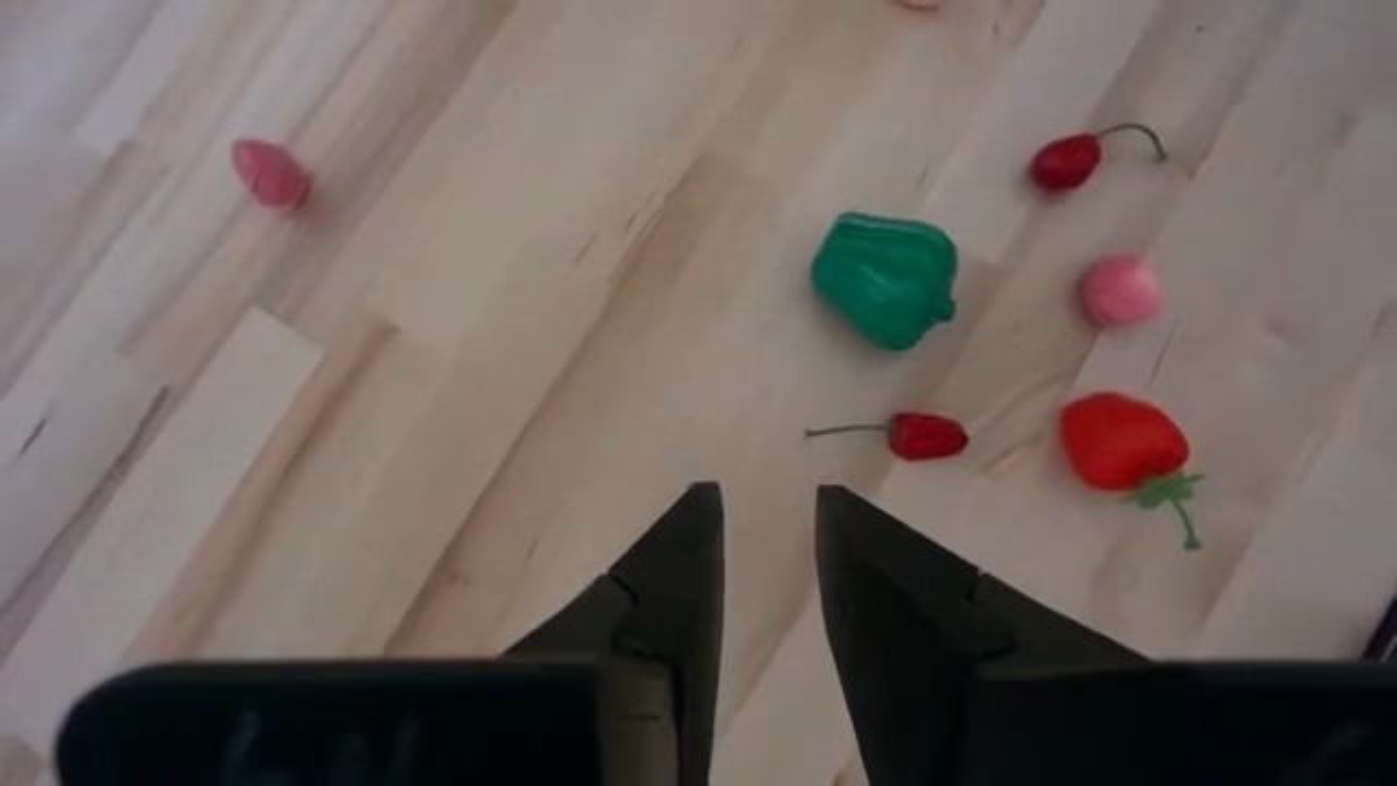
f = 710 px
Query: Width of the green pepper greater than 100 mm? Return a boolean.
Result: False
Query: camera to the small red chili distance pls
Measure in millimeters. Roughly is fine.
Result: About 284 mm
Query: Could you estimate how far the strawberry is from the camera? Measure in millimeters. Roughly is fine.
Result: About 262 mm
